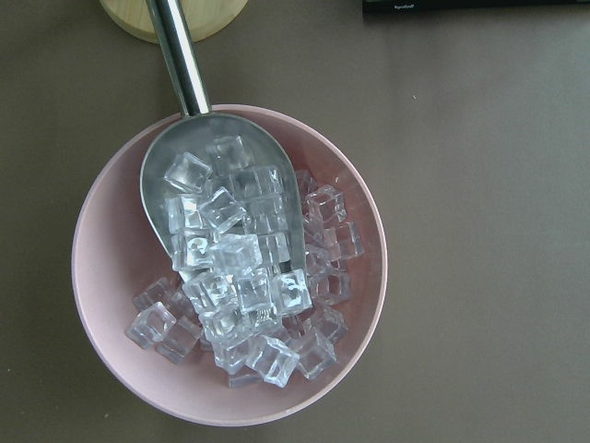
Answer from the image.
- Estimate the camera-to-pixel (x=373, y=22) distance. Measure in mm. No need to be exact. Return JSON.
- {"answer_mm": 360}
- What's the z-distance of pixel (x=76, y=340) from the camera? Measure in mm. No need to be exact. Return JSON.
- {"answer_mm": 370}
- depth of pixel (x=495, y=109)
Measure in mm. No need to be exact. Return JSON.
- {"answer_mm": 350}
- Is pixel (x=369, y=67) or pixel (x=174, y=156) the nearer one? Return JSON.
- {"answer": "pixel (x=174, y=156)"}
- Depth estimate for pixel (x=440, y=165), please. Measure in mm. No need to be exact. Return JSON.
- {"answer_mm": 352}
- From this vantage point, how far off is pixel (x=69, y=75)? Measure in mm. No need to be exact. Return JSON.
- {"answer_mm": 379}
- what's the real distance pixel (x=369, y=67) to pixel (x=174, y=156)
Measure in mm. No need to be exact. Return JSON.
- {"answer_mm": 188}
